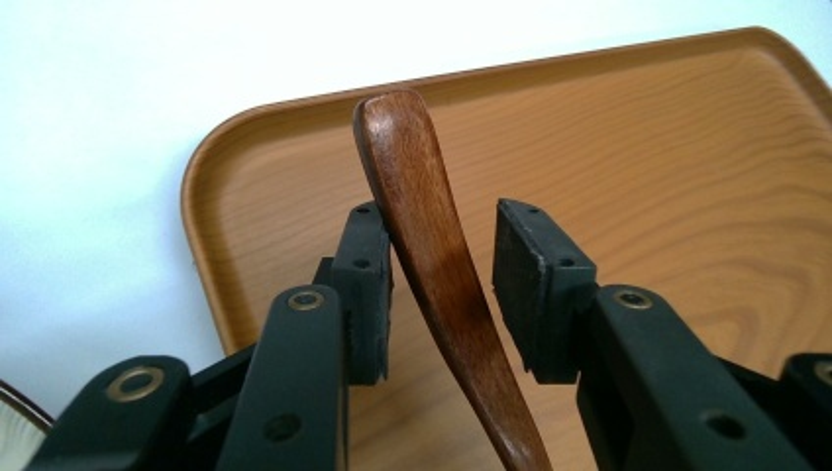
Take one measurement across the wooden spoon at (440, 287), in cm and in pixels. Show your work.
Actual size ≈ 1.5 cm
Edges: (415, 296), (478, 274)
Size in the image = √((478 - 415)² + (296 - 274)²) = 67 px
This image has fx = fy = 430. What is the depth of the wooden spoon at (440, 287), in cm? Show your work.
Distance = focal length · actual size / size in the image = 430 · 1.5 / 67 = 9.6 cm
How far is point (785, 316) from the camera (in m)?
0.196
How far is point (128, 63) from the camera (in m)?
0.136
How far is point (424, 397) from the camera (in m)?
0.127
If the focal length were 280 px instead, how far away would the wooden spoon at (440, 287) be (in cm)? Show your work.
Distance = focal length · actual size / size in the image = 280 · 1.5 / 67 = 6.3 cm
